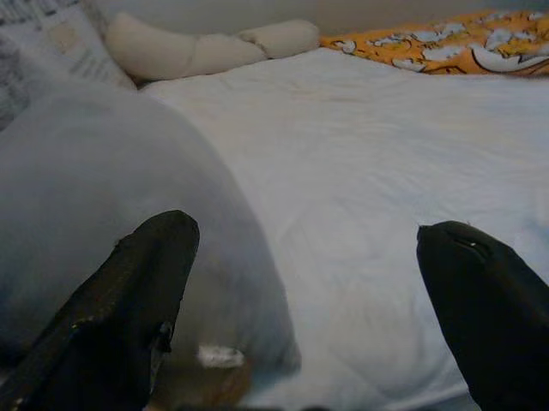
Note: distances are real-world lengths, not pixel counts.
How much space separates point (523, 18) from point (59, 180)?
1574mm

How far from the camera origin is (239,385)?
0.819 ft

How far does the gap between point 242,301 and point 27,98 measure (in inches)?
14.85

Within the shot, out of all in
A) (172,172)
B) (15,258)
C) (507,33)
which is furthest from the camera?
(507,33)

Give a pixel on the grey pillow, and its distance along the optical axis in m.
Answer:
(103,223), 0.200 m

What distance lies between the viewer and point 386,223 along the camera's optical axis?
1.402 ft

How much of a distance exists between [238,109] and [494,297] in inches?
32.71

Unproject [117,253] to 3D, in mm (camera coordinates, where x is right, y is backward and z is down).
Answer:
(-34, -75, 11)

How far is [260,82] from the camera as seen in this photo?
1.006 meters

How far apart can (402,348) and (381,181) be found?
0.254 metres

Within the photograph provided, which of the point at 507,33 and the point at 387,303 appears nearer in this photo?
the point at 387,303

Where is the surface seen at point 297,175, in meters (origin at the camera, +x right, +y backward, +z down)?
(0.031, -0.547, -0.046)

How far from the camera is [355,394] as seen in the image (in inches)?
11.89

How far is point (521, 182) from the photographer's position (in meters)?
0.475

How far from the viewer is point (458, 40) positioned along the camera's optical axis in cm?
113.6

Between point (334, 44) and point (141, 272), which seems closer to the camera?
point (141, 272)

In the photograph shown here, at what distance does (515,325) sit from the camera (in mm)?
64

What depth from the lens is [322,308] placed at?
33.7cm
